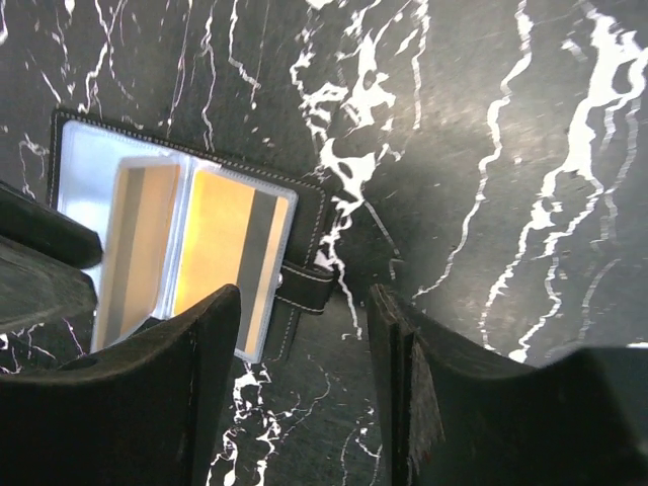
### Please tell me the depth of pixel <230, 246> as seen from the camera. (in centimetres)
20.1 centimetres

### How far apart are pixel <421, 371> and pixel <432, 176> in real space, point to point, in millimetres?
129 millimetres

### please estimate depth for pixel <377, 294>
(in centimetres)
13.3 centimetres

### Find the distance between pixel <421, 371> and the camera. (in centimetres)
7.7 centimetres

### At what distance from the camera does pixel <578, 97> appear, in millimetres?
170 millimetres

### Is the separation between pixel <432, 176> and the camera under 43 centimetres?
yes

